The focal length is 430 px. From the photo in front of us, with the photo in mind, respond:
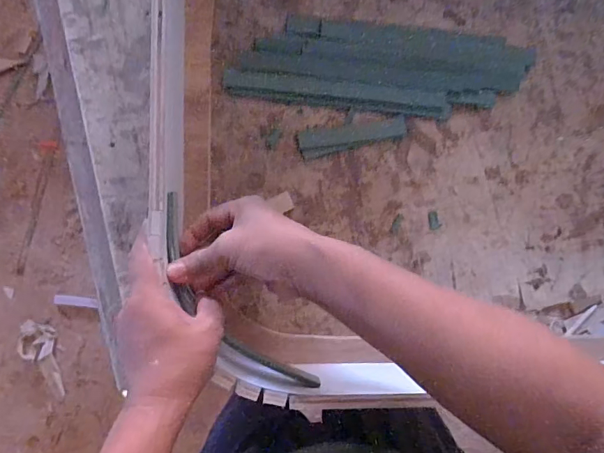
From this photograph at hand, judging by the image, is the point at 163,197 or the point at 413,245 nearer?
the point at 163,197

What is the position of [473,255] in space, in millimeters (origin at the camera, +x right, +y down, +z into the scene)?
(198, 33, 499)

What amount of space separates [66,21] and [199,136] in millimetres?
186

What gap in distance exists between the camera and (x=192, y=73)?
46.6 centimetres

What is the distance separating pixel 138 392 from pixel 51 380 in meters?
1.144

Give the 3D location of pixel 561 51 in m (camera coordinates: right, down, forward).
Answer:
(0.298, -0.201, 0.500)

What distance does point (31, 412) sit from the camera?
125.3cm

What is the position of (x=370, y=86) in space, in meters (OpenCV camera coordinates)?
(0.077, -0.157, 0.489)

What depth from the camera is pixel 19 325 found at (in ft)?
3.970

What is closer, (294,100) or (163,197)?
(163,197)

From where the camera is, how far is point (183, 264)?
1.263ft

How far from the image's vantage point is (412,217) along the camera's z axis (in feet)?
1.622

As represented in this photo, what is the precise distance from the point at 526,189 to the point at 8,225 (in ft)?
4.224

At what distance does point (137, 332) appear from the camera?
0.347 metres

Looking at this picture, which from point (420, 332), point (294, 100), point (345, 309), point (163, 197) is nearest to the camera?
point (420, 332)

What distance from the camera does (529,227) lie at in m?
0.501

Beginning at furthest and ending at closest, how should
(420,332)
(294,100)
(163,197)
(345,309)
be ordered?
(294,100)
(163,197)
(345,309)
(420,332)

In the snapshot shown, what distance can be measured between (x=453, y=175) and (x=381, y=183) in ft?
0.273

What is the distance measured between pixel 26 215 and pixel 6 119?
0.269 meters

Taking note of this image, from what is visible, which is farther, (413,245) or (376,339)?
(413,245)

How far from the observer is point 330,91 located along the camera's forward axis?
1.593 ft

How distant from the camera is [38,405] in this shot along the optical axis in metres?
1.254

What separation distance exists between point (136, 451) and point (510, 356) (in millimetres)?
262
